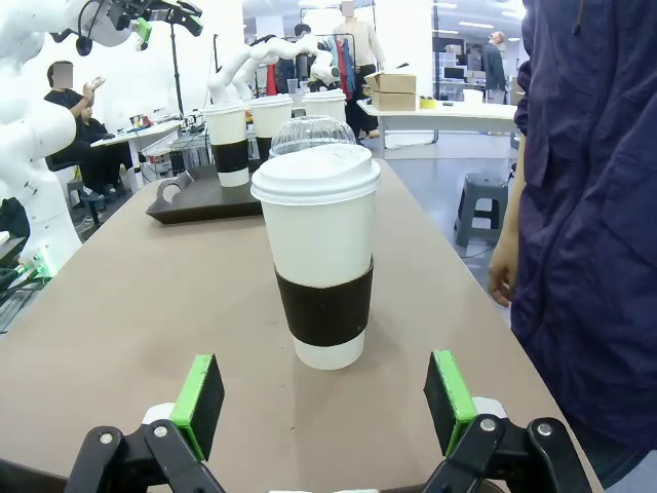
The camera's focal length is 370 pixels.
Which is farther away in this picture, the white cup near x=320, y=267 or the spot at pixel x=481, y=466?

the white cup near x=320, y=267

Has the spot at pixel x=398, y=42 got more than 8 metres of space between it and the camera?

no

